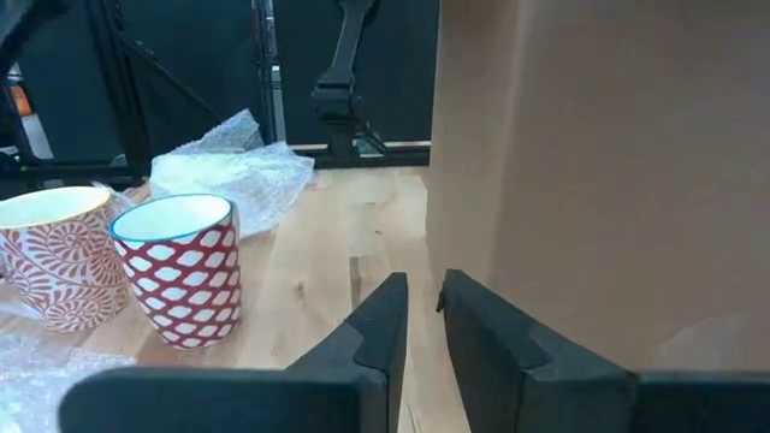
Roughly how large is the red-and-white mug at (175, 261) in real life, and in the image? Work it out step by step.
Real size ≈ 12.4 cm
Edges: (173, 196), (178, 347)
Apparent size = √((178 - 173)² + (347 - 196)²) = 151 px
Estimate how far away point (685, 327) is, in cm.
22.3
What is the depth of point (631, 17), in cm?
15.4
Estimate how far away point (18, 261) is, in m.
0.29
